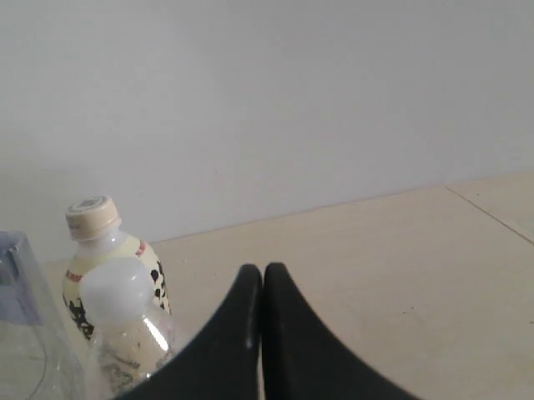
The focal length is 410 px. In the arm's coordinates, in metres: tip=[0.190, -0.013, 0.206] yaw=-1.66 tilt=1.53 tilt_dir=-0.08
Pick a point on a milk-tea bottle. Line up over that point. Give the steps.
Milk-tea bottle: pixel (104, 251)
Spot straight below the gripper: below the image
Gap right in the image ≈ -0.110 m
Gap up in the image ≈ 0.127 m
Image right, in the arm's axes = (cos(yaw), sin(yaw)) = (cos(-1.66), sin(-1.66)) = (-0.089, -0.996)
Image up, in the arm's axes = (-sin(yaw), cos(yaw)) = (0.996, -0.089)
Move = gap right * image right + gap up * image up = -0.110 * (-0.089, -0.996) + 0.127 * (0.996, -0.089) = (0.136, 0.098) m
Target = tip + move = (0.190, -0.013) + (0.136, 0.098) = (0.326, 0.085) m
Distance to move = sqrt(0.136^2 + 0.098^2) = 0.168 m
Lined up before moving (within 0.02 m)? 0.168 >= 0.02, so no
